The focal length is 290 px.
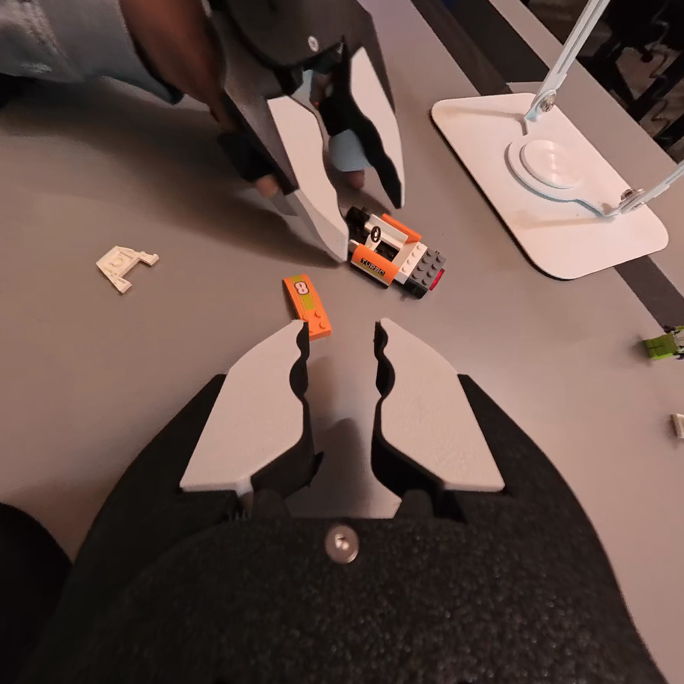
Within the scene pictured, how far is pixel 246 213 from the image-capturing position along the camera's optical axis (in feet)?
0.692

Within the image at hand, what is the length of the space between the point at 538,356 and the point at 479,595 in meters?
0.202

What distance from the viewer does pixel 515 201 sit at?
257mm

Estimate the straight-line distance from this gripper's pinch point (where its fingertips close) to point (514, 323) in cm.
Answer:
14.5

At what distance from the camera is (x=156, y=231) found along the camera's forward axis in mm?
194

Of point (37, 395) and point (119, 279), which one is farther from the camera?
point (119, 279)

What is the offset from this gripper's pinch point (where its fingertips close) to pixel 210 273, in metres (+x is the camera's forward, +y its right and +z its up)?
(0.045, -0.087, 0.037)

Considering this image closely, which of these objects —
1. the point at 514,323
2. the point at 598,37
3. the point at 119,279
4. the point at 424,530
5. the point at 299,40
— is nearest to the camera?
the point at 424,530

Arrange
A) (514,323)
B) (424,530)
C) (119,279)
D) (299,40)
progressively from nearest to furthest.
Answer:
(424,530) → (299,40) → (119,279) → (514,323)

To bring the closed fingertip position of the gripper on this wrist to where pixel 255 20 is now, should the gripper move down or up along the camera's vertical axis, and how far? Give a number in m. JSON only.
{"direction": "up", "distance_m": 0.134}

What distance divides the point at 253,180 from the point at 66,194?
0.134m

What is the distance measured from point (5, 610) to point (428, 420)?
167 millimetres

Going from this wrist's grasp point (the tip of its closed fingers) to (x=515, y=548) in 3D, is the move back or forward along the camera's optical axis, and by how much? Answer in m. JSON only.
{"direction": "back", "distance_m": 0.092}

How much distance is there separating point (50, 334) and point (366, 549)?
0.203 m

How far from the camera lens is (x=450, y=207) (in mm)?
248

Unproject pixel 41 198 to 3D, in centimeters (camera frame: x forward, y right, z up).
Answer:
(19.0, -19.9, 9.5)

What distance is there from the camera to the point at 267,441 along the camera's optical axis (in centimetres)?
7.2

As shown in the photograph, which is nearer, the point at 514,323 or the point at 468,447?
the point at 468,447

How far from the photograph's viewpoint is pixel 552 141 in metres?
0.298

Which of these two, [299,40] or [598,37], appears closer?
[299,40]

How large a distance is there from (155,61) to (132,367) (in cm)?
17.7

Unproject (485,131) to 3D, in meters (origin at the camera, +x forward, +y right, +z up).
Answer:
(0.290, 0.145, 0.213)

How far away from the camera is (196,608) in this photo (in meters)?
0.042

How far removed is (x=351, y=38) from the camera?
0.526 feet

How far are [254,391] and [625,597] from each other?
22.9 centimetres

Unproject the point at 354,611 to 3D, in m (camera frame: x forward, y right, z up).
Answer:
(0.042, 0.002, -0.040)

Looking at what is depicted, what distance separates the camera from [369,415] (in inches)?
6.72
